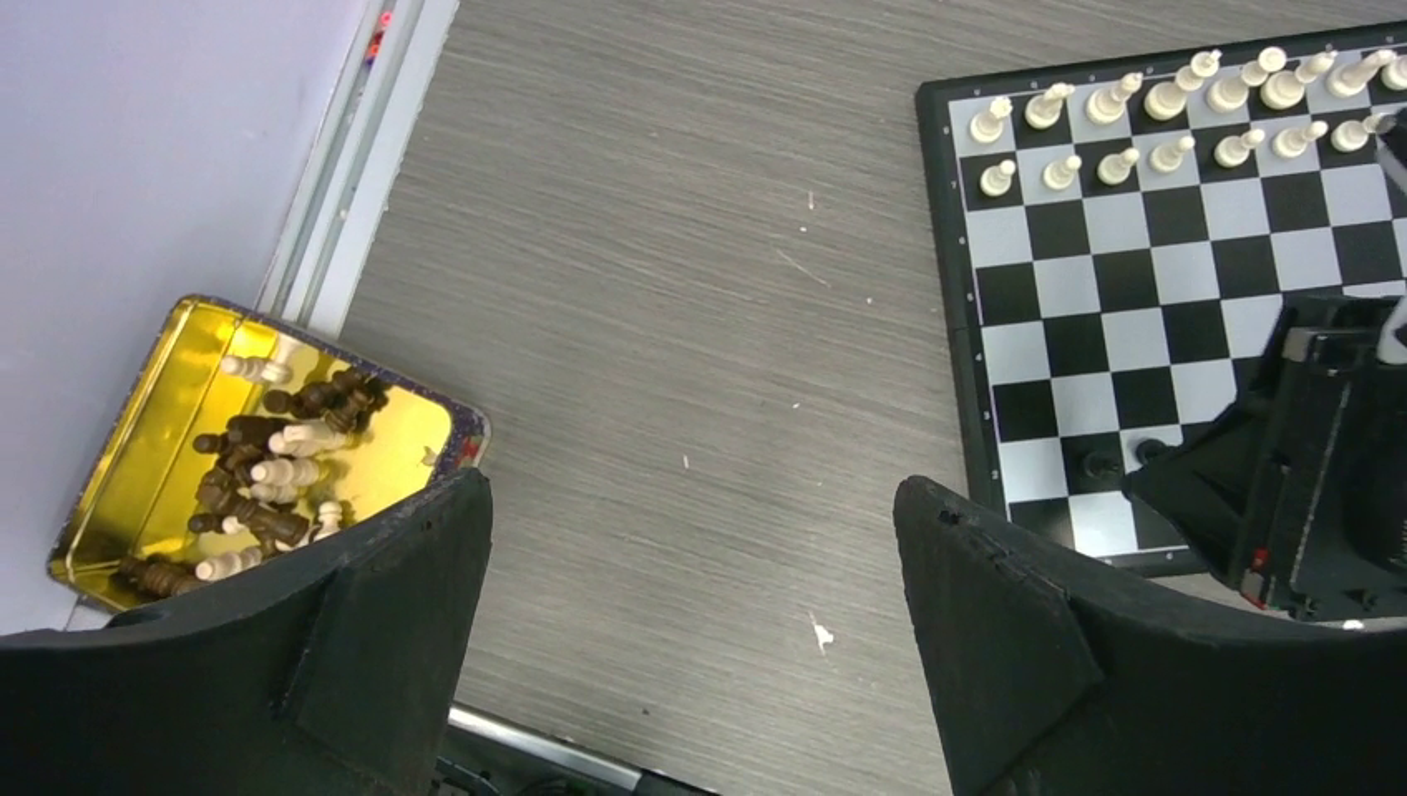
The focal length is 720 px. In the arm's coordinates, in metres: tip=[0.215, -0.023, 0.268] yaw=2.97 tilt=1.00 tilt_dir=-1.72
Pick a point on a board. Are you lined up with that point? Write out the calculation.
Board: pixel (1115, 282)
Going straight down, the gripper lands at: (711, 490)
Gap right in the image: about 0.218 m
Gap up in the image: about 0.111 m
Image right, in the arm's axes = (cos(yaw), sin(yaw)) = (cos(2.97), sin(2.97)) = (-0.985, 0.171)
Image up, in the arm's axes = (-sin(yaw), cos(yaw)) = (-0.171, -0.985)
Move = gap right * image right + gap up * image up = 0.218 * (-0.985, 0.171) + 0.111 * (-0.171, -0.985) = (-0.234, -0.072) m
Goal = tip + move = (0.215, -0.023) + (-0.234, -0.072) = (-0.019, -0.095) m
Length of the move = sqrt((-0.234)^2 + (-0.072)^2) = 0.245 m
Lined up (within 0.02 m)? 0.245 >= 0.02, so no
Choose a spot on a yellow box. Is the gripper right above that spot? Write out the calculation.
Yellow box: pixel (422, 440)
Going straight down, the gripper lands at: (711, 490)
Gap right in the image: about -0.168 m
Gap up in the image: about 0.029 m
Image right, in the arm's axes = (cos(yaw), sin(yaw)) = (cos(2.97), sin(2.97)) = (-0.985, 0.171)
Image up, in the arm's axes = (-sin(yaw), cos(yaw)) = (-0.171, -0.985)
Move = gap right * image right + gap up * image up = -0.168 * (-0.985, 0.171) + 0.029 * (-0.171, -0.985) = (0.161, -0.057) m
Goal = tip + move = (0.215, -0.023) + (0.161, -0.057) = (0.376, -0.080) m
Length of the move = sqrt(0.161^2 + (-0.057)^2) = 0.171 m
Lined up (within 0.02 m)? 0.171 >= 0.02, so no
